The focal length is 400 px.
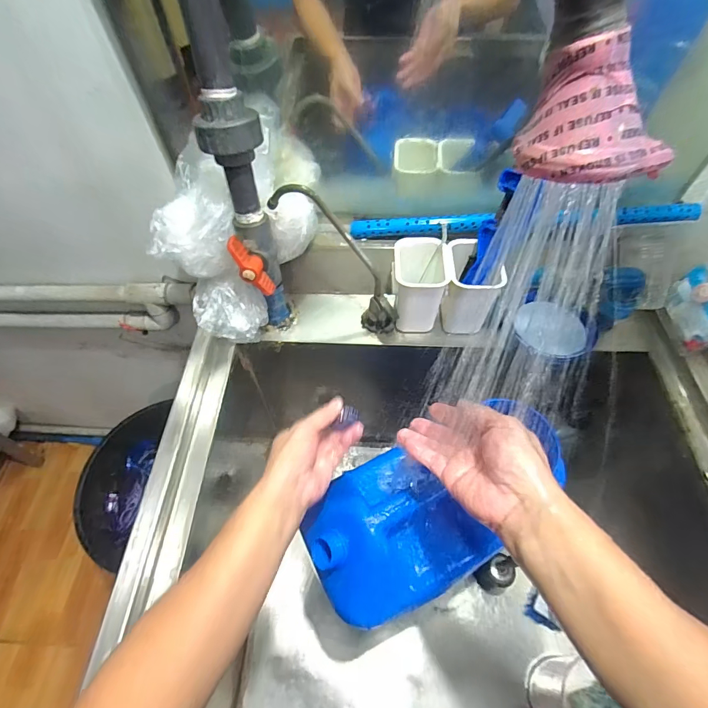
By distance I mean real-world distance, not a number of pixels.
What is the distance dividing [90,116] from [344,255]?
38.7 cm

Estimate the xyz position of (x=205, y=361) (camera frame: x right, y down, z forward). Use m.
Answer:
(-0.212, 0.011, 0.578)

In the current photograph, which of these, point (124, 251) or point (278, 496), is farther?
point (124, 251)

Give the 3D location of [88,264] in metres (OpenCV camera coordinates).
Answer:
(-0.494, -0.167, 0.751)

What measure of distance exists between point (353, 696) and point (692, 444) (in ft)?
2.170

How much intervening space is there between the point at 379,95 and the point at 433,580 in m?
0.945

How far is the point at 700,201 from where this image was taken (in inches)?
22.72

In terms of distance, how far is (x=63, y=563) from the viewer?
1.250 m

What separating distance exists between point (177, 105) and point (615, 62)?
1.682 ft

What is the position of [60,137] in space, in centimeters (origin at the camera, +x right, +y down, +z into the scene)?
(-41.9, -30.9, 57.8)

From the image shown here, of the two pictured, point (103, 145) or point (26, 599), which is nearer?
point (103, 145)

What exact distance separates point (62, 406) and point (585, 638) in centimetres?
172.4

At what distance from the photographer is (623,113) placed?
0.573 feet

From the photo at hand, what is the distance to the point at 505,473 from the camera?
0.962 feet

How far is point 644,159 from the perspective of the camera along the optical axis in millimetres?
182

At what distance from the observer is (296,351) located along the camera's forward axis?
3.417ft

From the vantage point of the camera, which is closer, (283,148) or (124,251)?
(283,148)

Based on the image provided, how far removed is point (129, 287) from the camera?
78.2cm

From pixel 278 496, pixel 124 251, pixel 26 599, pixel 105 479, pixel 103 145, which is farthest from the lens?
pixel 26 599

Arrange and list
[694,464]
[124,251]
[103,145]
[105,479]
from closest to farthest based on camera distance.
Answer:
1. [694,464]
2. [103,145]
3. [124,251]
4. [105,479]

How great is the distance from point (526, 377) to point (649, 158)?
0.445 meters

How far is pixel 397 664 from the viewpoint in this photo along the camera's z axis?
2.371 ft

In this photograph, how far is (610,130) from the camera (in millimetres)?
176
